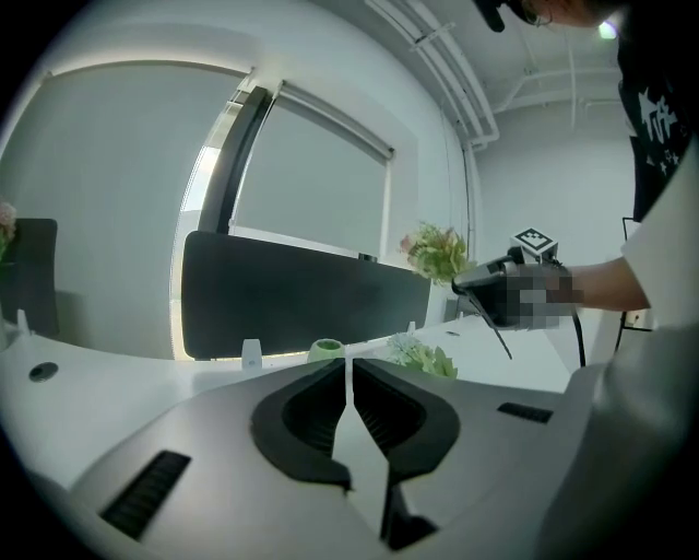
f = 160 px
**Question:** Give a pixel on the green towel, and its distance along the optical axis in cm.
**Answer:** I can't spot any green towel.

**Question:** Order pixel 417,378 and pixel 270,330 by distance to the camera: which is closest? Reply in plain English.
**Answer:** Pixel 417,378 is nearer.

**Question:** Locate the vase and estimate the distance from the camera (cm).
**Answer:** 323,350, 17 centimetres

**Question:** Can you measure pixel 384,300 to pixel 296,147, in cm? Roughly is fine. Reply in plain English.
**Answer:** Around 68 centimetres.

